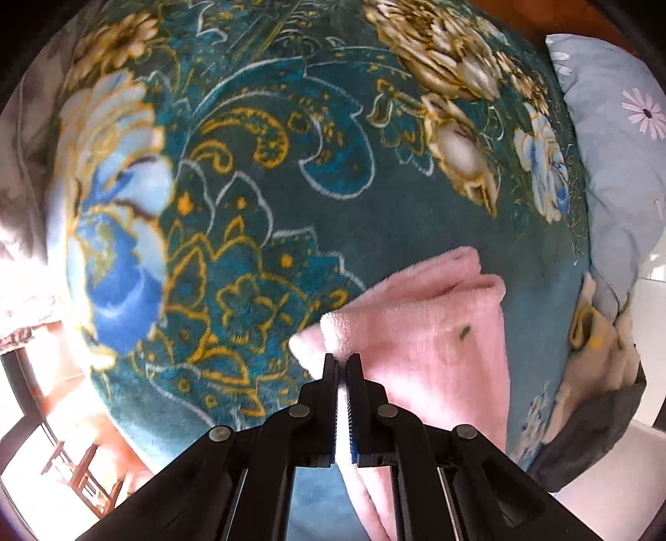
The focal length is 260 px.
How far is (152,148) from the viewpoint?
11.5 cm

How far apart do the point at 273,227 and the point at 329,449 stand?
12.3cm

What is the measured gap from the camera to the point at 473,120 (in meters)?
0.190

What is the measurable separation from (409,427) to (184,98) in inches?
8.53

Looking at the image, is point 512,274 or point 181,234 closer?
point 181,234

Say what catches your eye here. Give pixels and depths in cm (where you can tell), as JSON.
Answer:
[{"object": "teal floral blanket", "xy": [291, 187], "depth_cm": 14.9}, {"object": "pale blue flowered pillow", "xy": [616, 137]}, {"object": "pink fleece garment", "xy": [433, 333]}]

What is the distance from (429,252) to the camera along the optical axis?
0.608ft

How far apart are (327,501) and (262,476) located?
0.713ft

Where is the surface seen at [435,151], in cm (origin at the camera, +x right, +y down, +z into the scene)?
(8.3, -11.3, 17.9)

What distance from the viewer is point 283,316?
15.6 cm

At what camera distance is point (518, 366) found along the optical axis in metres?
0.255

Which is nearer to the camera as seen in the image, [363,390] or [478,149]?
[363,390]

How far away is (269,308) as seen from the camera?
15.3 cm

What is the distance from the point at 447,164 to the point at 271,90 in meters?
0.151

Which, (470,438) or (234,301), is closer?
(470,438)

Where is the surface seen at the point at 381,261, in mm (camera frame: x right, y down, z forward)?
(31, -18, 172)

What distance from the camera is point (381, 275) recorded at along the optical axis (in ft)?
0.567

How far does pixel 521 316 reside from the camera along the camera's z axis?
24.2 centimetres
